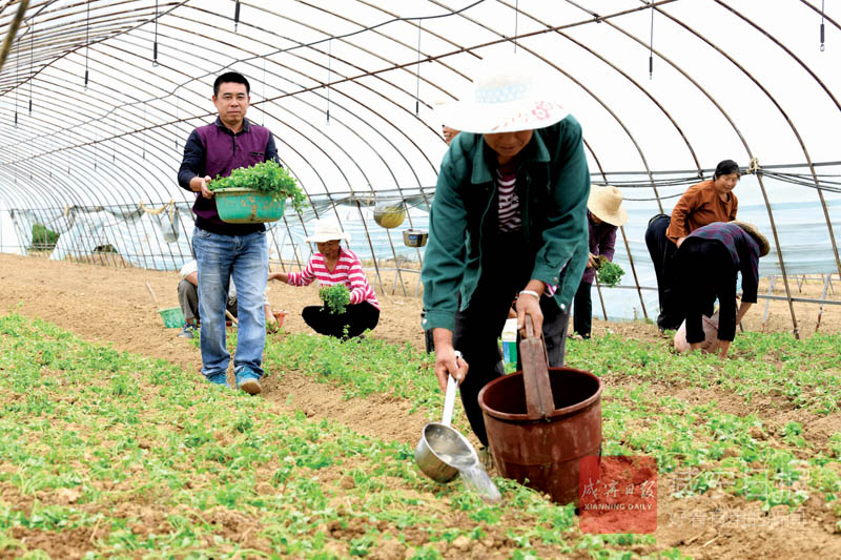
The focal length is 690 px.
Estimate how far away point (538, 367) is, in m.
2.49
